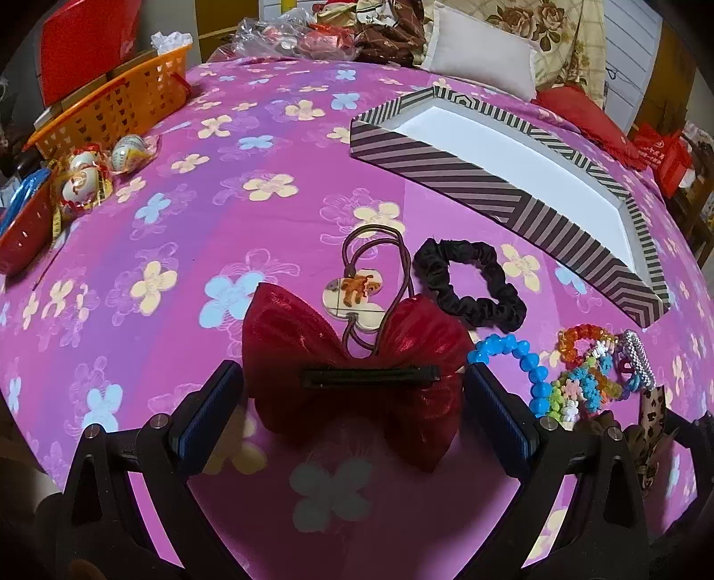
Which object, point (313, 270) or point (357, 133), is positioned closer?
point (313, 270)

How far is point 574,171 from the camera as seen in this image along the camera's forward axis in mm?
265

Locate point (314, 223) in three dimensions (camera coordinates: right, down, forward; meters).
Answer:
(-0.025, -0.046, 0.178)

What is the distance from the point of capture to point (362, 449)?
107mm

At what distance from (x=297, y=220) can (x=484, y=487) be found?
192mm

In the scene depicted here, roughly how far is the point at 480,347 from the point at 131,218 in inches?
11.12

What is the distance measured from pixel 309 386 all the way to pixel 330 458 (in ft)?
0.122

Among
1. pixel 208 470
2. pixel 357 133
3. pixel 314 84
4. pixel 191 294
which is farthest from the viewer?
pixel 314 84

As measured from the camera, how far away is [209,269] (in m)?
0.154

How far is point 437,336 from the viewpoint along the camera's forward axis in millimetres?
124

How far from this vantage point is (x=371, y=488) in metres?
0.097

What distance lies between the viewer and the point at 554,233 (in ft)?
0.527

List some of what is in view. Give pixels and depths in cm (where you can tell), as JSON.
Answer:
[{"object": "red bow clip", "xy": [357, 366], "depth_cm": 11.0}, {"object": "orange basket", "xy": [116, 107]}, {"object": "charm", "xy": [357, 295], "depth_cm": 14.3}, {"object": "blue bead bracelet", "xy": [513, 357]}, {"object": "black scrunchie", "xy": [469, 286], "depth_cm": 15.7}, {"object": "red bowl", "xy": [22, 232]}]

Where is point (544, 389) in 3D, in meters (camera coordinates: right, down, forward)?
(0.102, 0.052, 0.114)

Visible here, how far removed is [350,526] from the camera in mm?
86

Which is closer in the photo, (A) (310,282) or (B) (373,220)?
(A) (310,282)

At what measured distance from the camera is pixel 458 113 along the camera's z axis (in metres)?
0.315

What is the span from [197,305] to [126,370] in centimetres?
6.2
